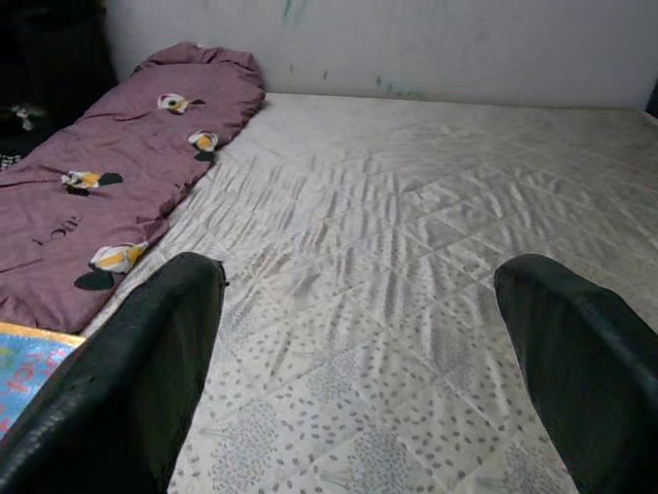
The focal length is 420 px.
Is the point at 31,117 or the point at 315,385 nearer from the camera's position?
the point at 315,385

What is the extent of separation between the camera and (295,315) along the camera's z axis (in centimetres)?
60.9

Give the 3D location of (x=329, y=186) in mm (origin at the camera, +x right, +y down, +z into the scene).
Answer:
(1, -123, 917)

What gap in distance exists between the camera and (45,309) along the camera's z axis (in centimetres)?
59.3

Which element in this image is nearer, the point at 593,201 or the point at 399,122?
the point at 593,201

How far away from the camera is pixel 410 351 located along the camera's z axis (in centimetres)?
55.7

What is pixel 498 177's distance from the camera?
0.959 meters

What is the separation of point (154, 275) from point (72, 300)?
0.639 metres

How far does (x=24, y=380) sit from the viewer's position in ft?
1.642

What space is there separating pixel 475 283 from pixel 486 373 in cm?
17.2

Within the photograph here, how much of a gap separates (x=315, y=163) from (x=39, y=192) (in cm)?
59.6

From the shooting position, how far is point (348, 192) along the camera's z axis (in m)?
0.896

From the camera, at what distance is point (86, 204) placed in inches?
33.05

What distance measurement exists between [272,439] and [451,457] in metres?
0.192

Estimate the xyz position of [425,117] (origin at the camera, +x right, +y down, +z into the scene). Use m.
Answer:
(0.289, -0.378, 1.262)

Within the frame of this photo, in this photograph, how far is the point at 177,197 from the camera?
87.3cm

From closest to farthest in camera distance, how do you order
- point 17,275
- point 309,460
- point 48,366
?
1. point 309,460
2. point 48,366
3. point 17,275

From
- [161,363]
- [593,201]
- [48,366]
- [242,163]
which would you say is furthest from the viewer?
[242,163]

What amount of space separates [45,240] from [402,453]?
68.1cm

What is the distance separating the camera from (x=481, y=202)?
87.0 cm

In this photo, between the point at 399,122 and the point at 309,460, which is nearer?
the point at 309,460

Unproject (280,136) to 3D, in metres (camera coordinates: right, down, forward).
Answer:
(-0.134, -0.293, 1.149)

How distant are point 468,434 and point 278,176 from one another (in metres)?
0.670
